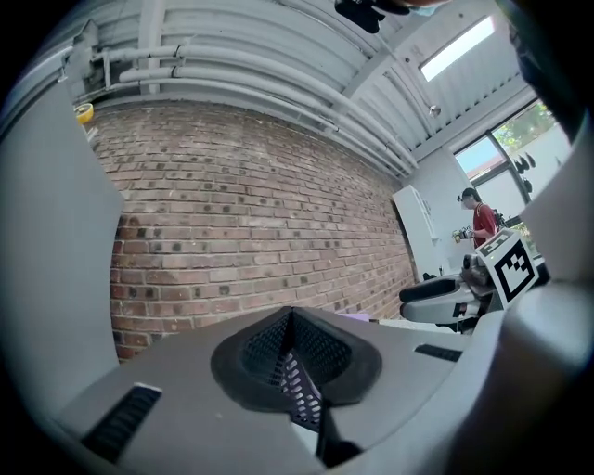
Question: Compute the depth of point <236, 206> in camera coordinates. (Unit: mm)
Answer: Somewhere near 630mm.

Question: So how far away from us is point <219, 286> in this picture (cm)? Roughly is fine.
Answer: It's about 49cm away.

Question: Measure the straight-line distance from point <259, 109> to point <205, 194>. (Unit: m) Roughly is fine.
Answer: 1.10m

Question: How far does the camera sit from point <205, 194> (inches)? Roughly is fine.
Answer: I'd say 23in.

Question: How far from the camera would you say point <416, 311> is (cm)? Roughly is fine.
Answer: Estimated at 13cm.

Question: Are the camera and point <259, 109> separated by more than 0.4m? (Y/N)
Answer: Y

